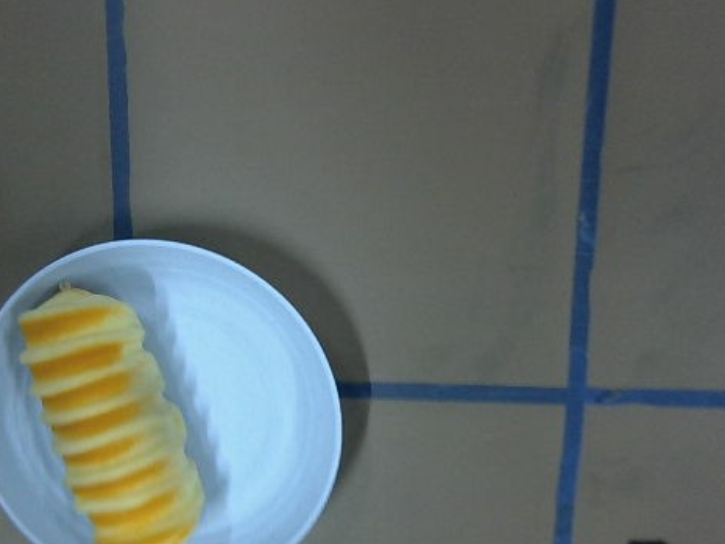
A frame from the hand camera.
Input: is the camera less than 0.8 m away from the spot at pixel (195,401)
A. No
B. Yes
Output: B.
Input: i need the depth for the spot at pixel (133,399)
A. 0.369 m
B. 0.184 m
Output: A.
